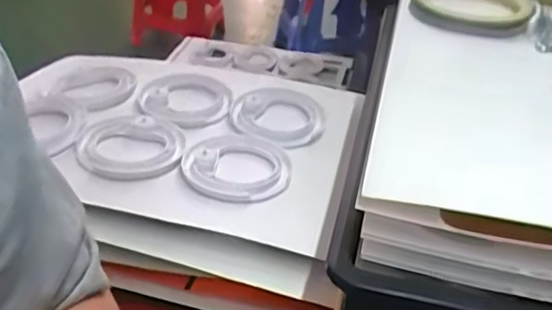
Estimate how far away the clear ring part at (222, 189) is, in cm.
70.0
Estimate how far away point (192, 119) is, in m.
0.82
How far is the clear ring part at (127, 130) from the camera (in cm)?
71.9
